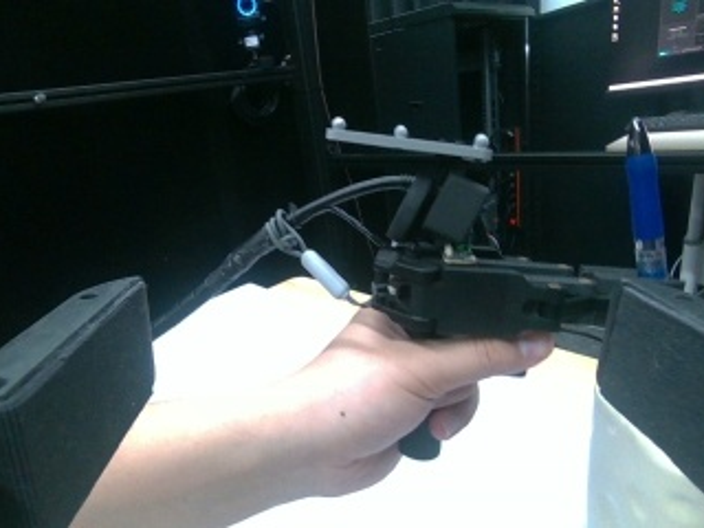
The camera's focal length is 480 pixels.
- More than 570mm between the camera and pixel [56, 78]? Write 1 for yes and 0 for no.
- 1
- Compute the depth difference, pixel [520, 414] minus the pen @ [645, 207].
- Just about 193mm.
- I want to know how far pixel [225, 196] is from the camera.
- That's 1522mm.
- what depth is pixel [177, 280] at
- The camera is 1437mm from pixel [177, 280].
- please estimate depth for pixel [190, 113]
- About 1385mm.
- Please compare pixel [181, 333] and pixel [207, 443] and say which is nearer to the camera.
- Pretty sure it's pixel [207, 443].
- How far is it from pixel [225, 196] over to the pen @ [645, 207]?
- Around 1416mm.
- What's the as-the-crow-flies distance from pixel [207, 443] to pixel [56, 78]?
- That's roughly 1223mm.
